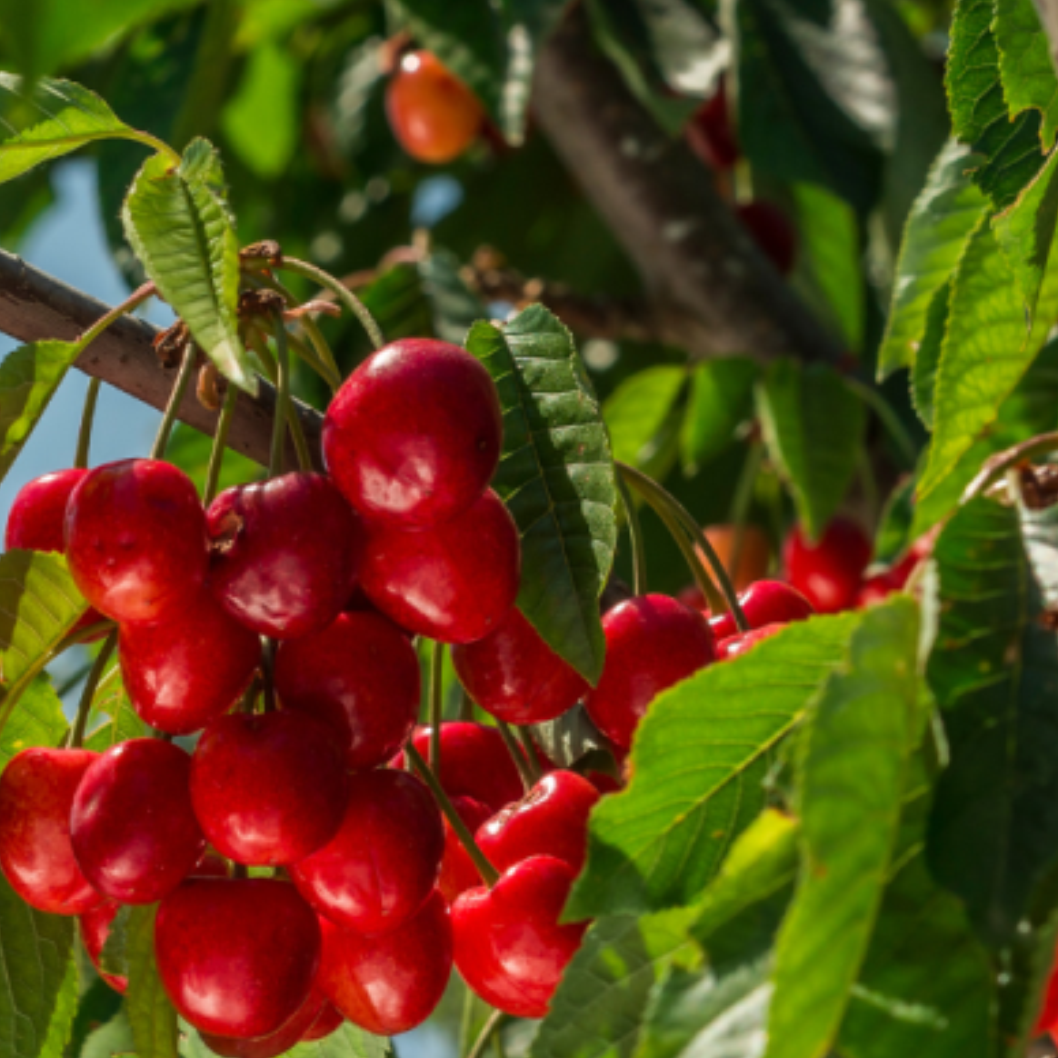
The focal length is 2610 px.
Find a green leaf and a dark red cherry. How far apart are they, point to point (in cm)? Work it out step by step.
Green leaf: at (554, 478), depth ≈ 34.8 cm
Dark red cherry: at (415, 432), depth ≈ 32.2 cm
Difference in the image plane ≈ 2.0 cm
Depth difference = 34.8 - 32.2 = 2.6 cm
Distance = √(difference in the image plane² + depth difference²) = √(2.0² + 2.6²) = 3.3 cm
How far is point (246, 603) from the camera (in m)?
0.324
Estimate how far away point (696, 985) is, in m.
0.279
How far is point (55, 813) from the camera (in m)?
0.344
